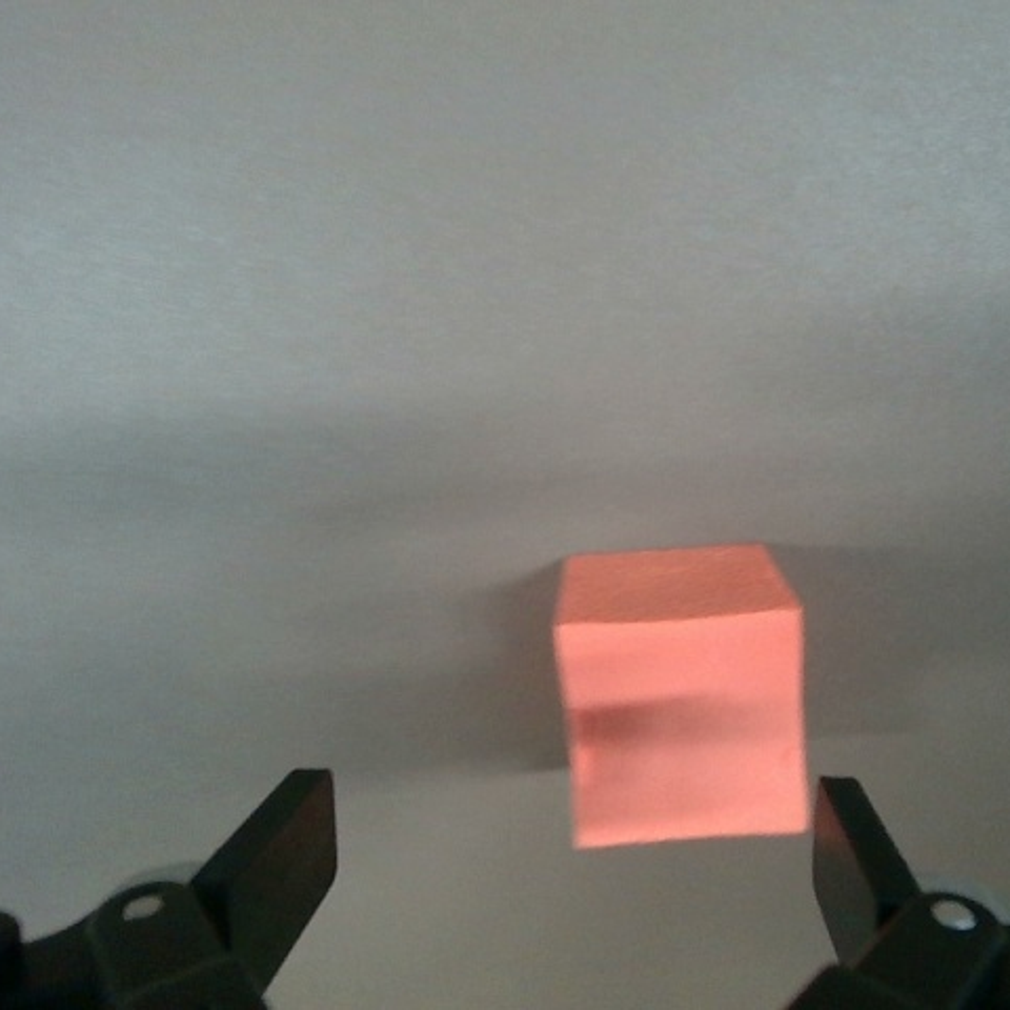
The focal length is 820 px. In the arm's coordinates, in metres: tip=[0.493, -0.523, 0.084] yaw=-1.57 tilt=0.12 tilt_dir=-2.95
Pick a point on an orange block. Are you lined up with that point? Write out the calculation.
Orange block: pixel (678, 691)
Where the gripper would land: (580, 752)
Error right in the picture ≈ 0.024 m
Error up in the picture ≈ 0.015 m
Picture right, in the arm's axes = (cos(yaw), sin(yaw)) = (cos(-1.57), sin(-1.57)) = (0.001, -1.000)
Picture up, in the arm's axes = (-sin(yaw), cos(yaw)) = (1.000, 0.001)
Move = error right * picture right + error up * picture up = 0.024 * (0.001, -1.000) + 0.015 * (1.000, 0.001) = (0.015, -0.024) m
Goal = tip + move = (0.493, -0.523) + (0.015, -0.024) = (0.508, -0.547) m
Length of the move = sqrt(0.015^2 + (-0.024)^2) = 0.028 m
Lined up (within 0.02 m)? 0.028 >= 0.02, so no
